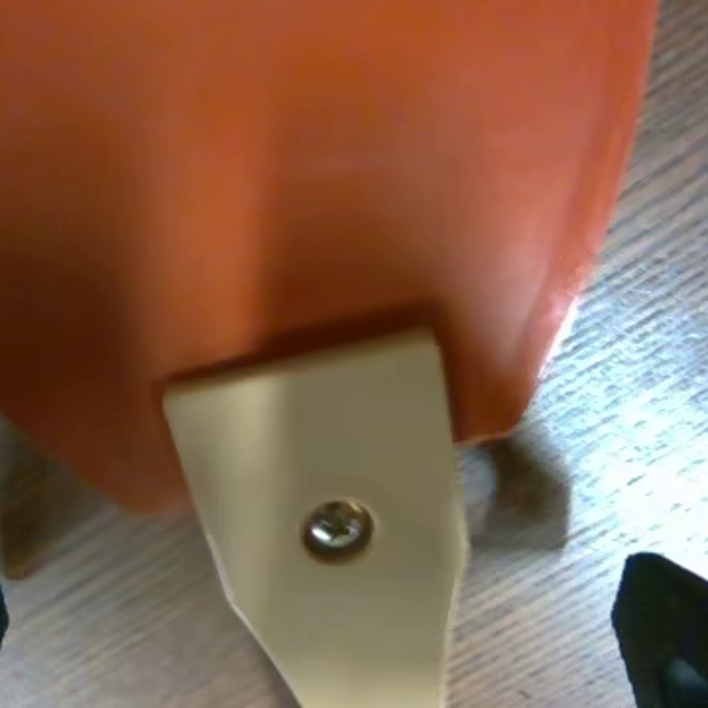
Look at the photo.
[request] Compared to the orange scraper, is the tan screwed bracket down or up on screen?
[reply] down
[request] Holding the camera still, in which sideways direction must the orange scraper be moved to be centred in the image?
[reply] right
